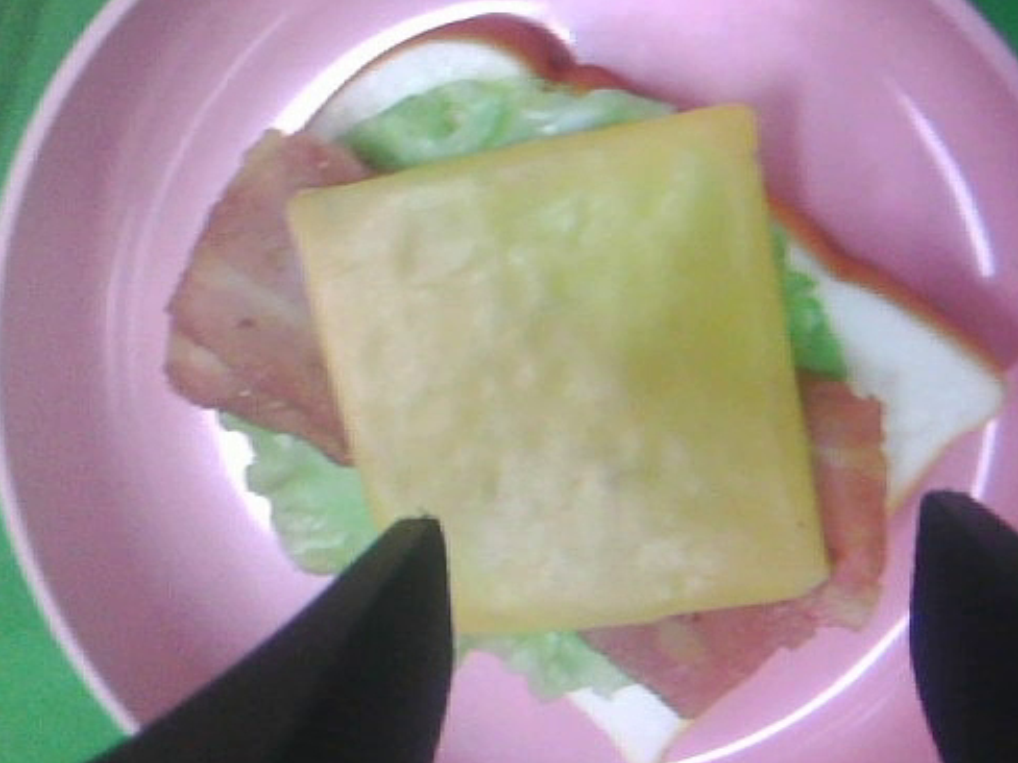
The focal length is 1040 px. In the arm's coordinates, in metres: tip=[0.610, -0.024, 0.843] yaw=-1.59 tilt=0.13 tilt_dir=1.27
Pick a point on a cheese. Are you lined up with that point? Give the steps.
Cheese: pixel (547, 315)
Going straight down, the gripper lands at: (702, 370)
Gap right in the picture ≈ -0.028 m
Gap up in the picture ≈ 0.006 m
Picture right, in the arm's axes = (cos(yaw), sin(yaw)) = (cos(-1.59), sin(-1.59)) = (-0.019, -1.000)
Picture up, in the arm's axes = (-sin(yaw), cos(yaw)) = (1.000, -0.019)
Move = gap right × picture right + gap up × picture up = -0.028 × (-0.019, -1.000) + 0.006 × (1.000, -0.019) = (0.007, 0.028) m
Goal = tip + move = (0.610, -0.024) + (0.007, 0.028) = (0.617, 0.004) m
Distance to move = √(0.007² + 0.028²) = 0.029 m
Lined up (within 0.02 m)? 0.029 ≥ 0.02, so no
